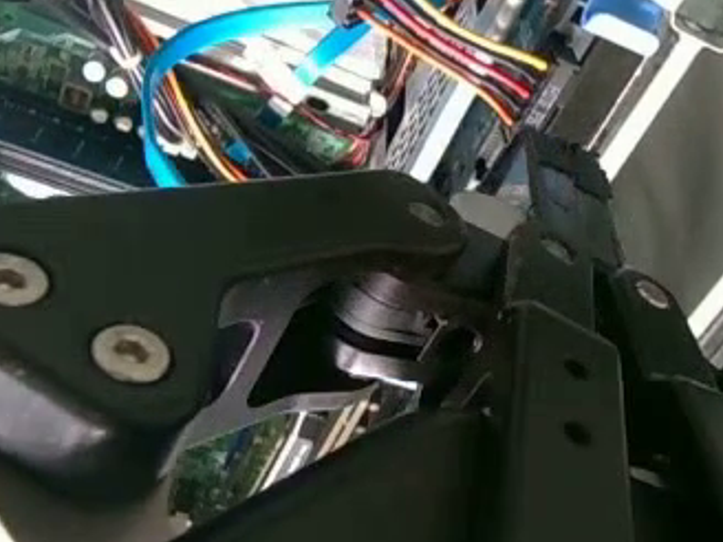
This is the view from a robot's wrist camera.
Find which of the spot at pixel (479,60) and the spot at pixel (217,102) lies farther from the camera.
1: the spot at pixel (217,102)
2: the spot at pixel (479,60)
1
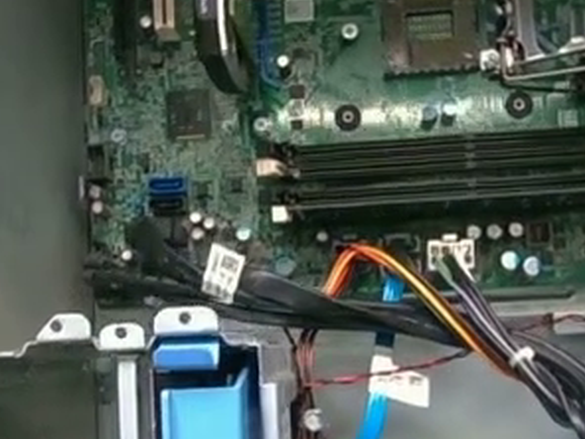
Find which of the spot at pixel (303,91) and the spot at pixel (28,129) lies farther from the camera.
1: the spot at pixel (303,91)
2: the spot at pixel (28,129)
1
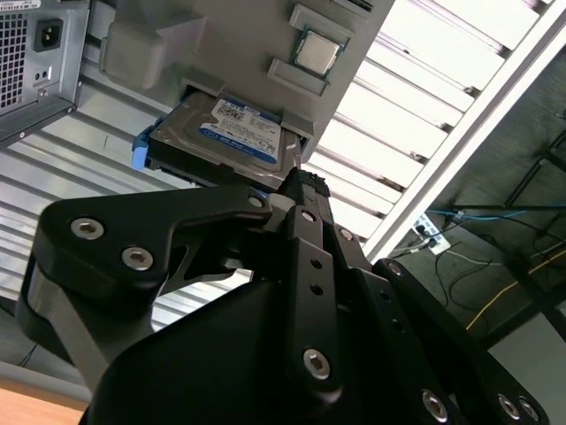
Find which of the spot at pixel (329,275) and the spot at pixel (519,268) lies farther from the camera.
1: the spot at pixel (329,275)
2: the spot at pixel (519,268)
2
